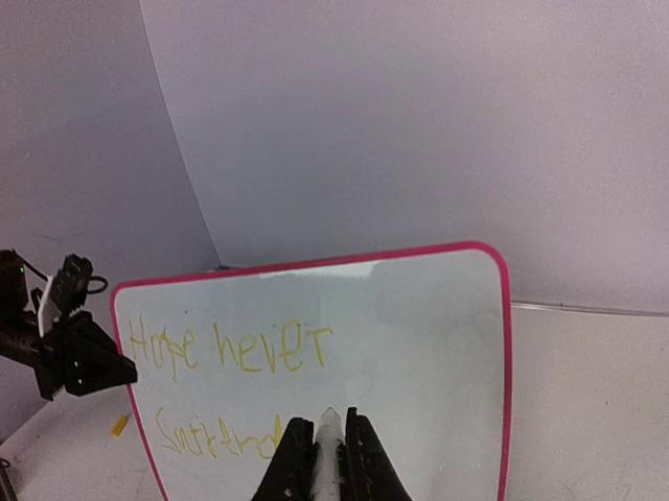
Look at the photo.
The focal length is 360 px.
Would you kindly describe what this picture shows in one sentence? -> A whiteboard with a pink border and yellow handwriting stands against a pale wall, with black robot grippers visible at the left and bottom edges.
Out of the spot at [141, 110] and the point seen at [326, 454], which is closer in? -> the point seen at [326, 454]
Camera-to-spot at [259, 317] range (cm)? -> 28.0 cm
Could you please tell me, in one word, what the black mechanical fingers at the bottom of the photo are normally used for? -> Grasping
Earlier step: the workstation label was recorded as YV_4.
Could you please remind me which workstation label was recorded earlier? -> YV_4
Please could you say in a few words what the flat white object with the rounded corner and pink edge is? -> A whiteboard
